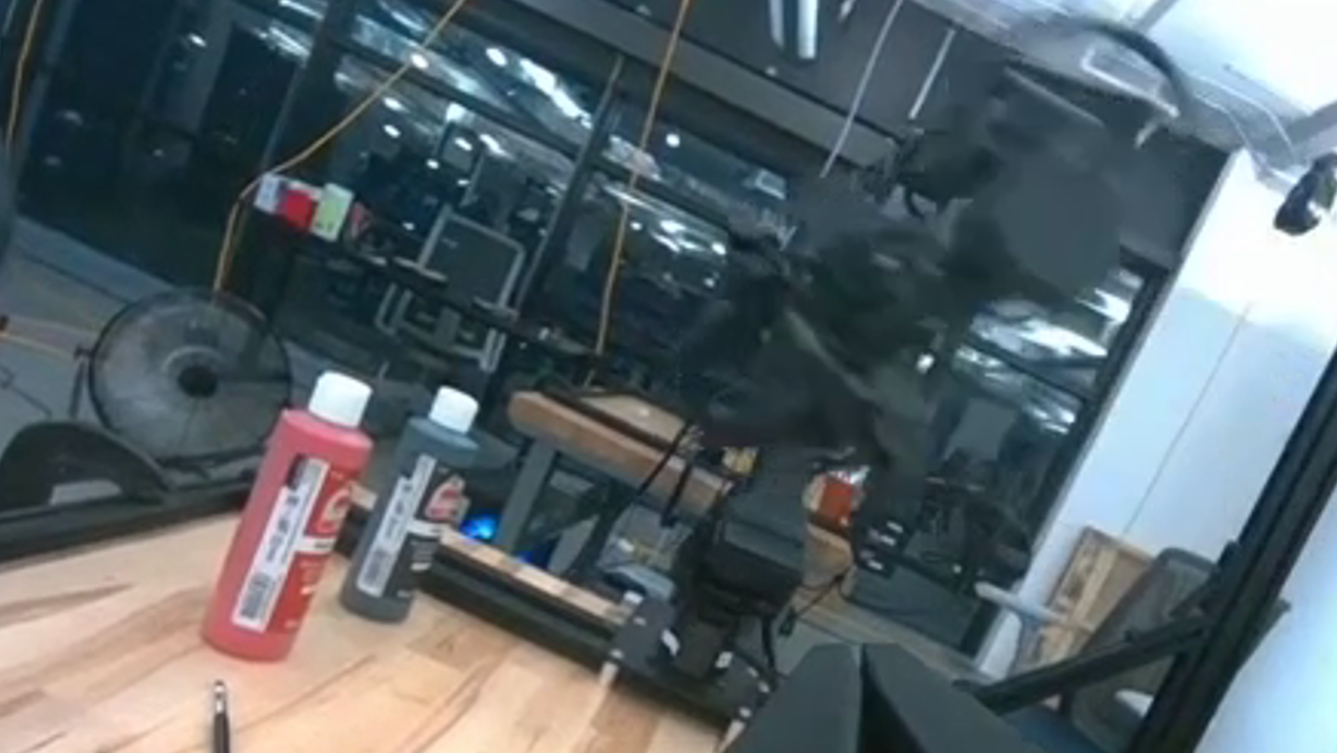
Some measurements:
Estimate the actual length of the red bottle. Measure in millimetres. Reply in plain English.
Probably 168 mm.
